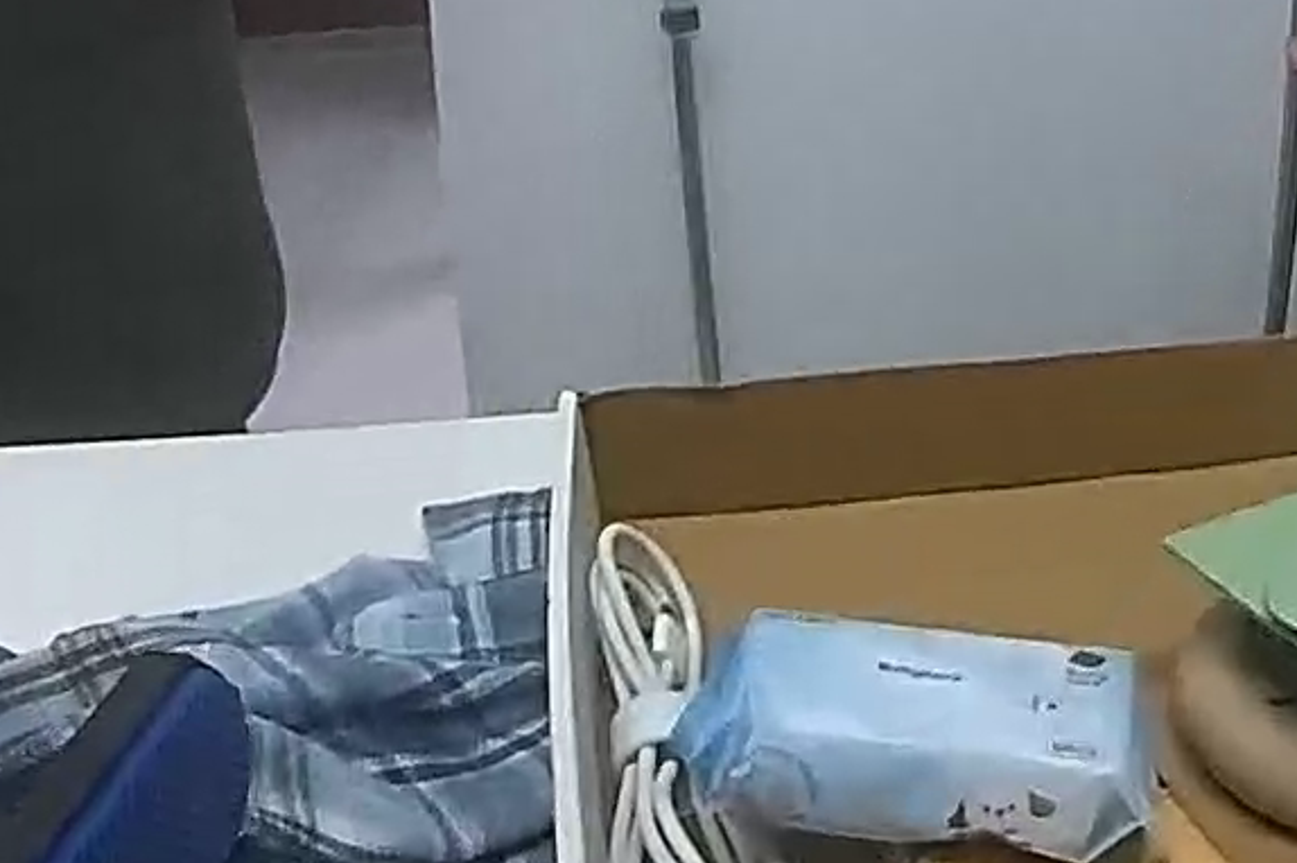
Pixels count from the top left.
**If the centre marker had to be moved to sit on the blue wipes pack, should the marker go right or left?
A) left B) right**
B)

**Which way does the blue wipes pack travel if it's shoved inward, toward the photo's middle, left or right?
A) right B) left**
B)

